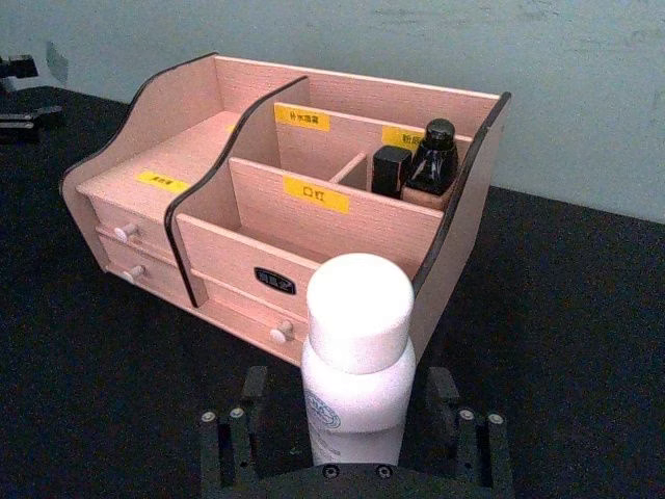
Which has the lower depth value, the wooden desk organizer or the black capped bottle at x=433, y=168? The closer one is the black capped bottle.
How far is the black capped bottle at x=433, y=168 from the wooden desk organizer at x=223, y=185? It's about 15.0 cm.
